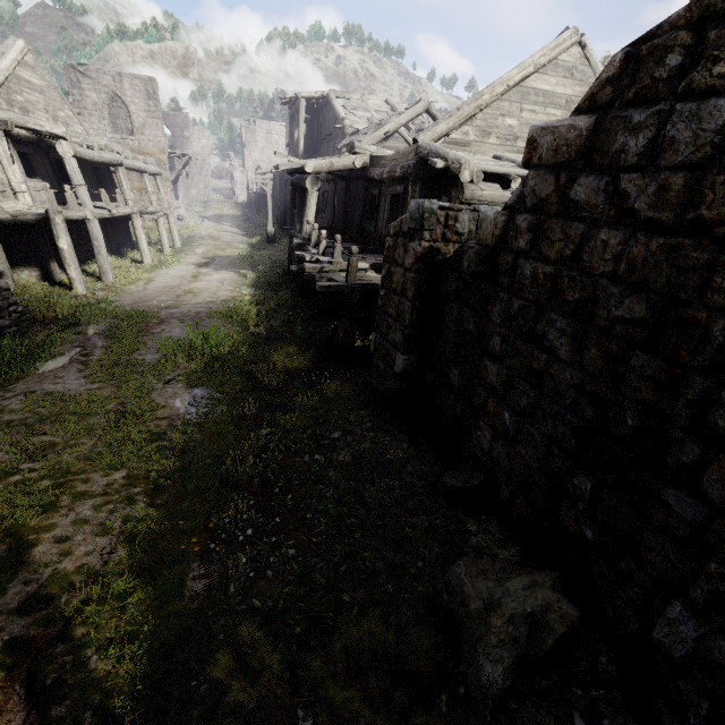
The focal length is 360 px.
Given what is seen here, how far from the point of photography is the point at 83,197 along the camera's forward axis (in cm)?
1391

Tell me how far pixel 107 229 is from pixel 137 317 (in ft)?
46.1

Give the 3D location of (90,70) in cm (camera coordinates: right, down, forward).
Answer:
(-2037, -2181, 2711)

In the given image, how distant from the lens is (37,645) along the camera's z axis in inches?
113

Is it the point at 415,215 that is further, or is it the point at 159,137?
the point at 159,137

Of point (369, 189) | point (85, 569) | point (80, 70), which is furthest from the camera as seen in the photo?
point (80, 70)

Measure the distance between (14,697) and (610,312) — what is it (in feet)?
17.6

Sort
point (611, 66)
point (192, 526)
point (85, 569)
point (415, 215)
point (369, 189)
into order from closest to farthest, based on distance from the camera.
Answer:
point (611, 66)
point (85, 569)
point (192, 526)
point (415, 215)
point (369, 189)

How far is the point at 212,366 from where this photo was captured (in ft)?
25.4

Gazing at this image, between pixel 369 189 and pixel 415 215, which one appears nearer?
pixel 415 215

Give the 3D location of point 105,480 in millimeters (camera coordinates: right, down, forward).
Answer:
(-3199, 1476, 4520)

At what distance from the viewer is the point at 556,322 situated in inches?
139

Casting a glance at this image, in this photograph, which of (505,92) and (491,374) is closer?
(491,374)

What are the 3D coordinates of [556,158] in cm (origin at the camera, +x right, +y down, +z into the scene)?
(181, -190, 337)

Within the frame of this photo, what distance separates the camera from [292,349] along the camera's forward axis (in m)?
8.67

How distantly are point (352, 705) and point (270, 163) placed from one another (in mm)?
62854

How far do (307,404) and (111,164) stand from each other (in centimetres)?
1739

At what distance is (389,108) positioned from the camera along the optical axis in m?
27.5

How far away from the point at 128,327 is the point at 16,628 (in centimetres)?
769

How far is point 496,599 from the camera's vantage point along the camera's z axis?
11.2 feet

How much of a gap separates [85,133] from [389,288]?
2268cm

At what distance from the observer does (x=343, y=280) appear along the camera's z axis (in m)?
8.71

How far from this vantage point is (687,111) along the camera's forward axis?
2.44 meters
